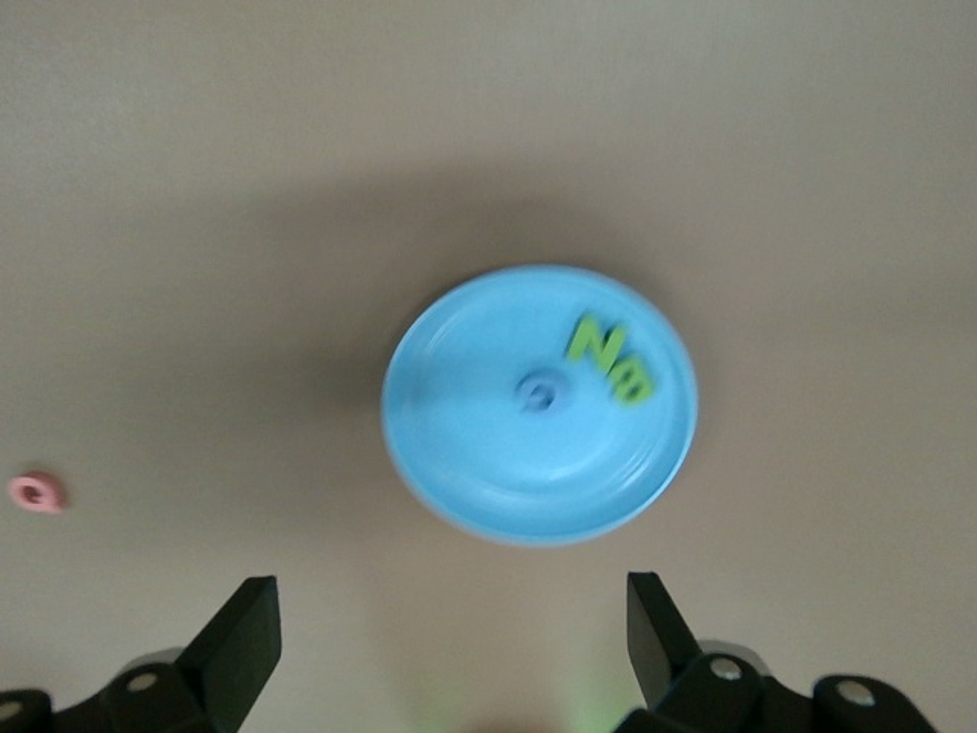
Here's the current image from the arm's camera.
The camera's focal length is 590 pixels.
- In this wrist-cam shot, is the blue plate near (541, 400) on the left or the right side of the fingers? Reply in plain English.
- Right, judging by the image.
- Along the gripper's pointing direction, would the blue plate near (541, 400) lie beyond a 0.4 m advance? Yes or no?
- No
